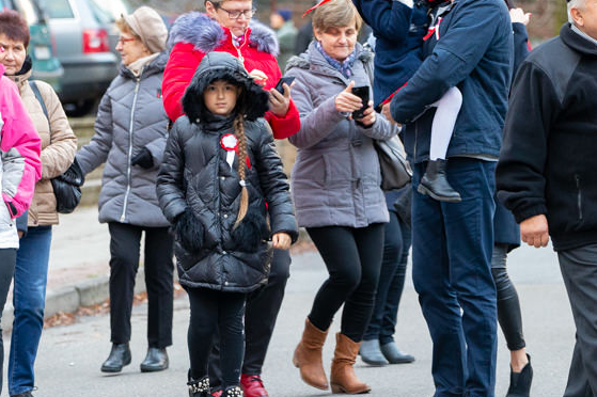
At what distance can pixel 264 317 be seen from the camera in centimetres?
1302

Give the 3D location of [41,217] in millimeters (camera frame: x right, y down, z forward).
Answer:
(-1250, 91, 12970)

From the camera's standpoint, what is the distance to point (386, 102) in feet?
39.2

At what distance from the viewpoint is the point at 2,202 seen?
35.4ft

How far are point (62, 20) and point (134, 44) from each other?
65.1 feet

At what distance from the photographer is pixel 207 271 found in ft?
37.8

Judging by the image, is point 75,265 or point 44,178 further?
point 75,265

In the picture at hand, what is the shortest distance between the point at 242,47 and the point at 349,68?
100cm

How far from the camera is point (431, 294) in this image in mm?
11569

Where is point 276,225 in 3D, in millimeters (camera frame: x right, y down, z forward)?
(-98, 119, 11651)

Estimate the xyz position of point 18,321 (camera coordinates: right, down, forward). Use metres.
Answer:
(-1.38, 0.61, 13.20)

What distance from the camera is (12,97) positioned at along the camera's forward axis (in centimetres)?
1101

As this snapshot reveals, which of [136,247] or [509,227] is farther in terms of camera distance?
[136,247]

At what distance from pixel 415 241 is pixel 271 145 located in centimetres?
79

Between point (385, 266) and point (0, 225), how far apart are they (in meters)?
4.35

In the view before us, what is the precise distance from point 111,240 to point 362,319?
2381 mm

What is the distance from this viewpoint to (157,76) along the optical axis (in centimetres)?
1491

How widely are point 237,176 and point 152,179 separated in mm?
3203

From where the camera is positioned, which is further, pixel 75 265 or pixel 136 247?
pixel 75 265

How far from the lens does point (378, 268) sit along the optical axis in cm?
1327

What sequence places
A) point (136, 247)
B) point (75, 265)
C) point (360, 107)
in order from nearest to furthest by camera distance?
point (360, 107), point (136, 247), point (75, 265)

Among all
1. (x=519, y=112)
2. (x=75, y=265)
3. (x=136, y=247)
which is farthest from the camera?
(x=75, y=265)

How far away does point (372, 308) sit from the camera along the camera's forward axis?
13198 mm
